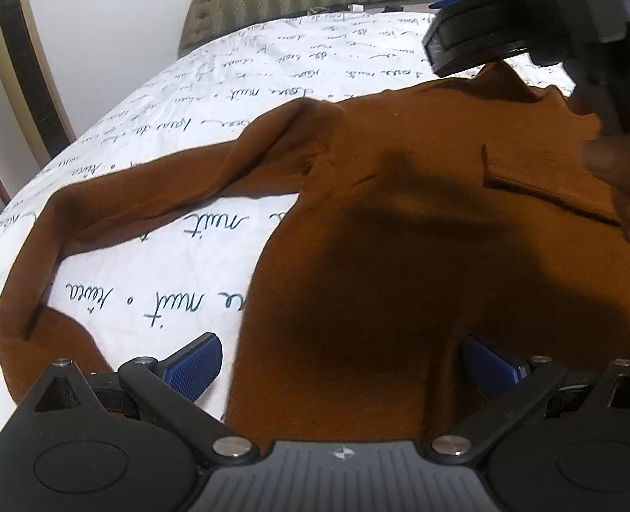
Question: Looking at this photo, what's the depth of pixel (569,384)?
1: 4 centimeters
2: 2 centimeters
3: 8 centimeters
4: 1 centimeter
Answer: 3

Question: Would you say pixel (383,69) sits under 90 centimeters away from the camera?
1: No
2: Yes
Answer: 2

Question: Estimate the camera's range to pixel (550,253).
1: 28 centimeters
2: 18 centimeters
Answer: 2

Question: the depth at pixel (386,398)?
1: 26 centimeters
2: 14 centimeters
3: 8 centimeters
Answer: 2

Question: What is the depth value of pixel (46,384)?
1: 14 centimeters
2: 4 centimeters
3: 7 centimeters
4: 25 centimeters
Answer: 3

Question: Compute the depth of pixel (559,282) in camera coordinates.
1: 17 centimeters
2: 2 centimeters
3: 8 centimeters
4: 4 centimeters
Answer: 1

